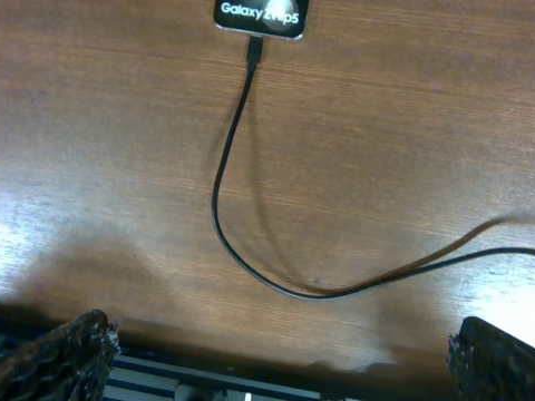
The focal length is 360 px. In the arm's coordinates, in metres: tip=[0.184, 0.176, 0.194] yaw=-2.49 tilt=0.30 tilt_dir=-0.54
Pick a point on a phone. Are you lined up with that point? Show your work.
Phone: pixel (259, 17)
Going straight down, the gripper lands at: (317, 205)
Gap right in the picture ≈ -0.047 m
Gap up in the picture ≈ 0.145 m
Picture right, in the arm's axes = (cos(yaw), sin(yaw)) = (cos(-2.49), sin(-2.49)) = (-0.795, -0.606)
Picture up, in the arm's axes = (-sin(yaw), cos(yaw)) = (0.606, -0.795)
Move = gap right · picture right + gap up · picture up = -0.047 · (-0.795, -0.606) + 0.145 · (0.606, -0.795) = (0.125, -0.087) m
Target = tip + move = (0.184, 0.176) + (0.125, -0.087) = (0.309, 0.089) m
Length of the move = √(0.125² + (-0.087)²) = 0.152 m
Lined up (within 0.02 m)? 0.152 ≥ 0.02, so no
